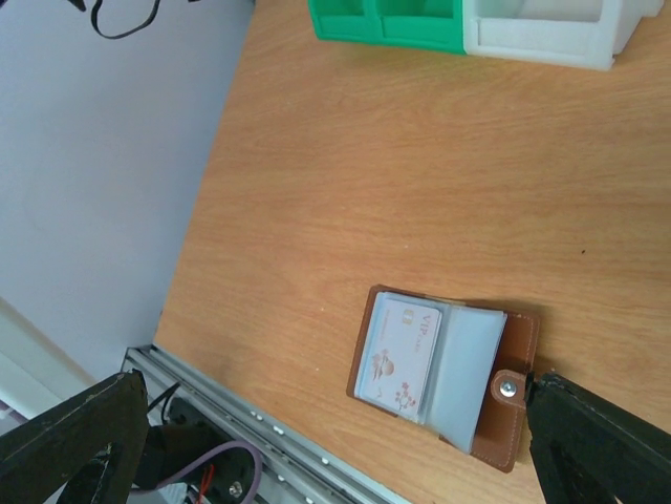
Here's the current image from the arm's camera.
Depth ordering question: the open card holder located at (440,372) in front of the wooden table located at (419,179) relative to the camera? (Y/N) Y
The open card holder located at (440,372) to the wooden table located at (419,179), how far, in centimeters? 17.7
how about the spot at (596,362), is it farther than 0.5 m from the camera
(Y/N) N
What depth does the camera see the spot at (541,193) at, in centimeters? 30.7
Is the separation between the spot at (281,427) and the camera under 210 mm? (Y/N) N
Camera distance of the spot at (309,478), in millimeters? 392
